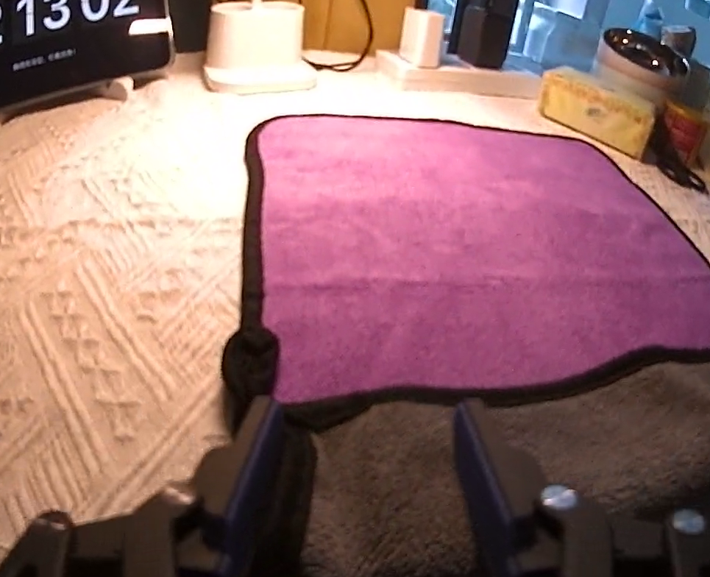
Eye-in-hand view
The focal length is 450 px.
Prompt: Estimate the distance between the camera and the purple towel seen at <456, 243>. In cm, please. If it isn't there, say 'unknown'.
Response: About 21.8 centimeters from the camera.

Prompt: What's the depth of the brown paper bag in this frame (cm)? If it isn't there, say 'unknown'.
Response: unknown

